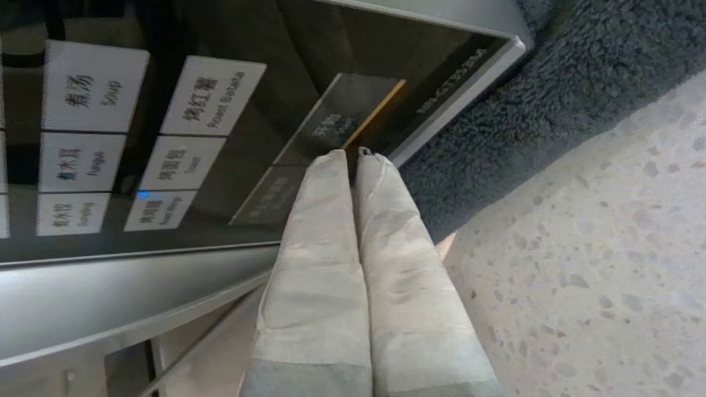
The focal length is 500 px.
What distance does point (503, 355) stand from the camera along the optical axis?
0.511 feet

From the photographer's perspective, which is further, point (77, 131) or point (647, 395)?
point (647, 395)

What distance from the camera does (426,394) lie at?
74 mm

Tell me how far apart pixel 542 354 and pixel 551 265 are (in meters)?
0.03

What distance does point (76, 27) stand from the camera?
6.7cm

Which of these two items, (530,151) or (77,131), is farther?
(530,151)

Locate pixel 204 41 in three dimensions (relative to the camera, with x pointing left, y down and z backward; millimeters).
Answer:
(24, -26, -79)

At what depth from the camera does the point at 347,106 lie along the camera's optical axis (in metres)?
0.11

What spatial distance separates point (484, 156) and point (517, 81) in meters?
0.02

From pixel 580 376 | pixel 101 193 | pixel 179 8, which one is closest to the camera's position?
pixel 179 8

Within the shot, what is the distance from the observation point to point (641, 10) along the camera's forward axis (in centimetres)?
10.4

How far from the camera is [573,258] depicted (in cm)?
13.7

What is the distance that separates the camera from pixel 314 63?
0.305ft

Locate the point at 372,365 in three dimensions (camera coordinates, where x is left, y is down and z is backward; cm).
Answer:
(-0.3, 2.6, -7.9)

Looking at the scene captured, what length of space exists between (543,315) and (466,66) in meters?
0.07

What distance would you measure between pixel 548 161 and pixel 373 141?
0.04 metres

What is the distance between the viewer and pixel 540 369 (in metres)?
0.15

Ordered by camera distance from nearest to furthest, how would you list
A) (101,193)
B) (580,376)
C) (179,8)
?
(179,8) < (101,193) < (580,376)

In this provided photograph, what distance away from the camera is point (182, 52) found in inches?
3.11

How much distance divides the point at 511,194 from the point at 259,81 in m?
0.09

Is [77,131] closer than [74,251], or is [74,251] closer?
[77,131]

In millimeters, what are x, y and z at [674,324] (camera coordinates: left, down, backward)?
(-73, 29, -121)
